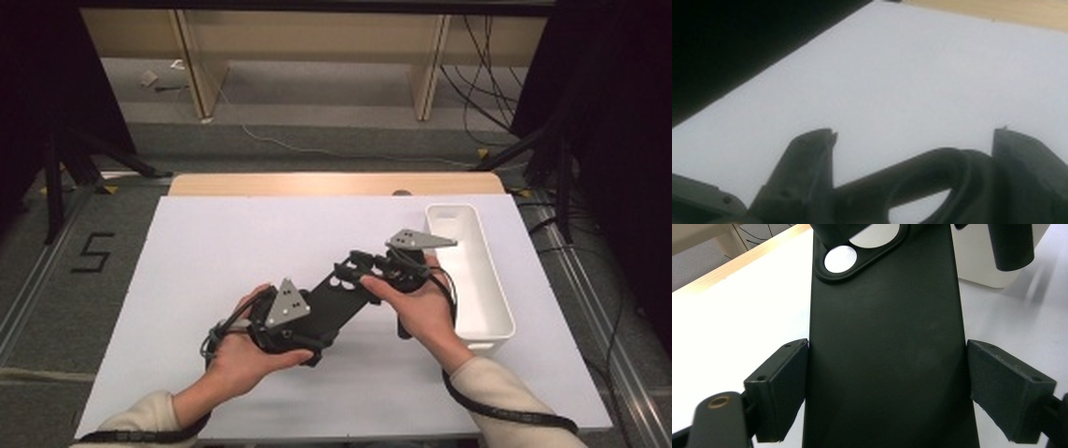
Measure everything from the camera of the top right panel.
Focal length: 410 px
### Range to pixel x=934, y=179?
1. 3.6 inches
2. 2.1 inches
1

### What's the depth of pixel x=1023, y=123 in this frame?
1. 23.1 inches
2. 45.9 inches
3. 11.6 inches
4. 5.8 inches
3

### Depth estimate for pixel x=700, y=189, please.
1. 5.9 inches
2. 3.1 inches
1

### Along the viewing direction, how far away is pixel x=1040, y=133?
1. 11.1 inches
2. 4.6 inches
3. 17.1 inches
4. 7.2 inches
1

### Is distance camera to pixel x=762, y=131 smaller than 30 inches?
1. Yes
2. No
1

### camera to pixel x=923, y=114 distance pls
1. 13.3 inches
2. 23.7 inches
1

### What's the z-distance of pixel x=743, y=140 from the camera?
1. 15.2 inches
2. 9.1 inches
1

### Estimate the real-world distance between pixel x=934, y=179 and pixel x=1040, y=133.
1. 29.0 inches
2. 15.7 inches
3. 8.5 inches
4. 53.6 inches
3

